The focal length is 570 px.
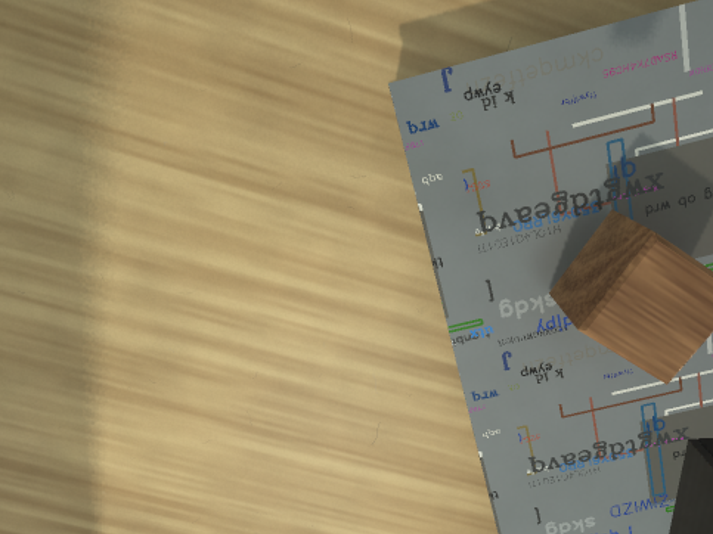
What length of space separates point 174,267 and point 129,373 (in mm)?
51

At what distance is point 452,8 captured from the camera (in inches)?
7.47

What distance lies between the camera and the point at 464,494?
0.808 ft

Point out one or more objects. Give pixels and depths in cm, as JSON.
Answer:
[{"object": "block", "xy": [642, 297], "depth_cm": 15.5}]

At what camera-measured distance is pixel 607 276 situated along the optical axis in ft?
0.527

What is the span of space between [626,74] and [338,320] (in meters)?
0.131

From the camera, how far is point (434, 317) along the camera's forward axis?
222 millimetres

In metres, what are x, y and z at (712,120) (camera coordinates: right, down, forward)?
(0.111, -0.046, 0.172)

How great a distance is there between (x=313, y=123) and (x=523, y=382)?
0.119 m

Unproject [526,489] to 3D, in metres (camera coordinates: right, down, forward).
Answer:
(0.066, 0.086, 0.215)

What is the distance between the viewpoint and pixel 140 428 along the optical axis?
243 mm

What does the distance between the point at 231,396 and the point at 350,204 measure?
3.70 inches

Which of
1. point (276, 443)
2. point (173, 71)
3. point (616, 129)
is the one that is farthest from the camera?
point (276, 443)

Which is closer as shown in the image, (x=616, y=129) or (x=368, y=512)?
(x=616, y=129)

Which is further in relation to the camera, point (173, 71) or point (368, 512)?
point (368, 512)

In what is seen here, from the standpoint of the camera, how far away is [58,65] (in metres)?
0.202

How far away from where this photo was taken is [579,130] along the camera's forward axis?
175 mm

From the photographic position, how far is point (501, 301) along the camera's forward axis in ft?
0.633
